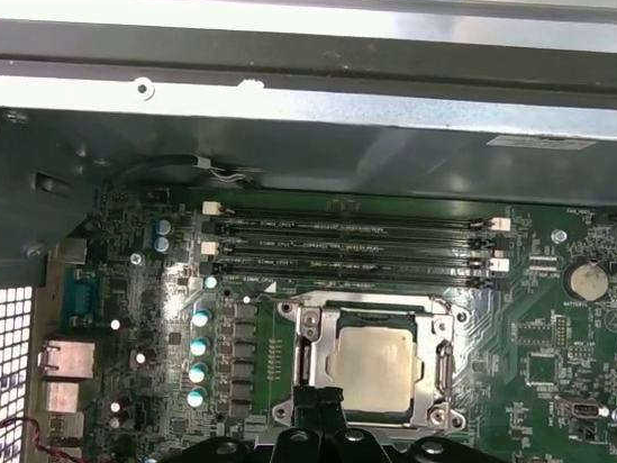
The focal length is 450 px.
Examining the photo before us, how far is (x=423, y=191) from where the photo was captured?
9.09 inches

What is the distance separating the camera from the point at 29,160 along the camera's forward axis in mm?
142

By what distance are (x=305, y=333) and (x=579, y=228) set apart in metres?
0.160

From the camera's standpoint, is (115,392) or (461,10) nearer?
(115,392)

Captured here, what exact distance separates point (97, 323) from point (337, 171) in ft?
0.491

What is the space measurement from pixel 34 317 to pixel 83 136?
9.6 centimetres

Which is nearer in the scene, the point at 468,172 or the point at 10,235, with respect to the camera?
the point at 10,235

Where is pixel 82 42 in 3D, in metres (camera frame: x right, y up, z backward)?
(-0.047, 0.040, -0.091)

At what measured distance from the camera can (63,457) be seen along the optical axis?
213 mm

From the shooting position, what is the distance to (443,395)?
23.5cm

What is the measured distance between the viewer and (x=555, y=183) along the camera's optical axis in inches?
7.72

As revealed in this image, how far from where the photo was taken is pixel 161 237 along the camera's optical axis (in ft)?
0.752

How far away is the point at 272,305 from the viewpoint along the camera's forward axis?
0.780 ft

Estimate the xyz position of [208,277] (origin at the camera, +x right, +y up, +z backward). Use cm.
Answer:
(-5.2, -2.4, -23.1)

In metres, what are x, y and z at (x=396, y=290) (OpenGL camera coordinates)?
(0.046, -0.032, -0.240)

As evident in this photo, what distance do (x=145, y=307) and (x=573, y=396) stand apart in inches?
9.22

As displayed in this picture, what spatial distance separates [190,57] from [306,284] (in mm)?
162

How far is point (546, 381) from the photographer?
0.243 m

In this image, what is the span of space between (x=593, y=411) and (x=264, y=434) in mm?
169

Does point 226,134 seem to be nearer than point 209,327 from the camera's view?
Yes

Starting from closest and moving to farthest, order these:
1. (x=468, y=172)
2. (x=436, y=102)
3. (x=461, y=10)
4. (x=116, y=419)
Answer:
1. (x=436, y=102)
2. (x=468, y=172)
3. (x=116, y=419)
4. (x=461, y=10)

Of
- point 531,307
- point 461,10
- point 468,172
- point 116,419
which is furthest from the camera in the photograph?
point 461,10

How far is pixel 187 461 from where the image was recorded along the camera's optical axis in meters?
0.100
